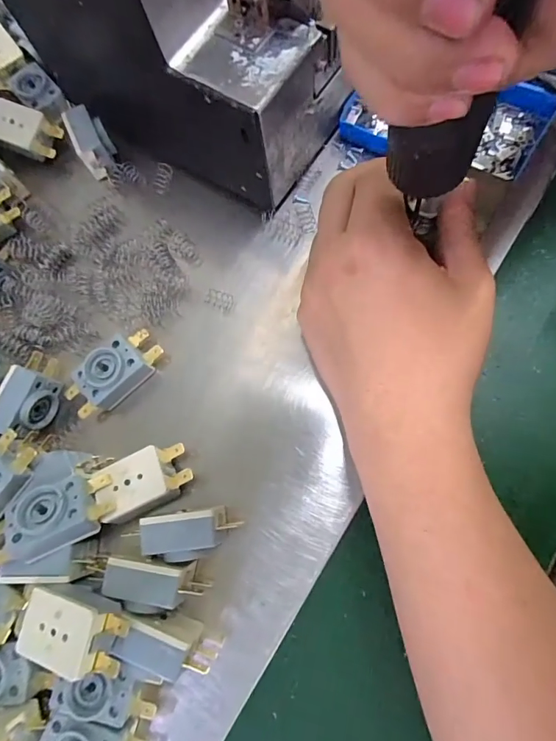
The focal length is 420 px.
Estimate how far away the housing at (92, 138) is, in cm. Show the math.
Edge pixels: (68, 107), (108, 176)
Actual size ≈ 5.3 cm
Size in pixels = sqrt((108 - 68)^2 + (176 - 107)^2) = 80 px
Depth = focal length * actual size / size in pixels = 420 * 5.3 / 80 = 27.8 cm
